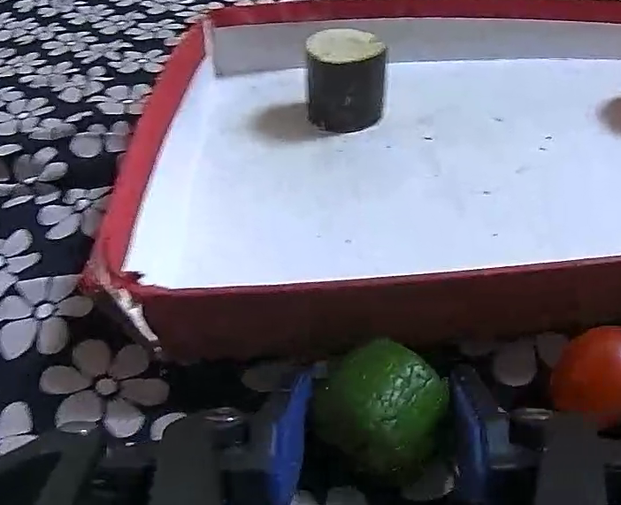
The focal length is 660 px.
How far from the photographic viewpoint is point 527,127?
10.54 inches

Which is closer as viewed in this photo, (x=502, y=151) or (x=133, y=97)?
(x=502, y=151)

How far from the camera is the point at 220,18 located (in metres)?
0.301

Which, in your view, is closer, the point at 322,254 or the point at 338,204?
the point at 322,254

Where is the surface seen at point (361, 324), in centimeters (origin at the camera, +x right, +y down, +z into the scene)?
(1.3, 1.8, 16.8)

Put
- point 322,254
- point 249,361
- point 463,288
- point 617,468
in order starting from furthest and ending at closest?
point 322,254 > point 249,361 > point 463,288 > point 617,468

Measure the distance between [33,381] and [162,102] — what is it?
11.5cm

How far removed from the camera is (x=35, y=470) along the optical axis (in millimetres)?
88

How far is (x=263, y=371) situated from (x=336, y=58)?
13.2 cm

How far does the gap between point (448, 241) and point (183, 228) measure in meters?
0.090

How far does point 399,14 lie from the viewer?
307 mm

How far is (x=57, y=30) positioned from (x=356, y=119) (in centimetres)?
26.9

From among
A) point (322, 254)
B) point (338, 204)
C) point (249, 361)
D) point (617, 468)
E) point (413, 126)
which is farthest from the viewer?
point (413, 126)

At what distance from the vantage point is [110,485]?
0.090 m

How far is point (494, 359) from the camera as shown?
176mm

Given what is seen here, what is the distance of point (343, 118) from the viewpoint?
0.268m

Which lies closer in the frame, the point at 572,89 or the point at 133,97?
the point at 572,89

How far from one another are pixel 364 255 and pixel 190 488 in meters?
0.140

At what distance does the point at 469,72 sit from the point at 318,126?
0.087 meters

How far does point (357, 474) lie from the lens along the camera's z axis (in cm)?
15.3

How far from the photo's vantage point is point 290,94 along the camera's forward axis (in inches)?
11.81

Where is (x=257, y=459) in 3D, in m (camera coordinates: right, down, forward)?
(-0.009, 0.032, 0.100)

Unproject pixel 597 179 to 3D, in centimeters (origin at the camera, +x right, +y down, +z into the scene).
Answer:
(11.0, -2.7, 23.7)
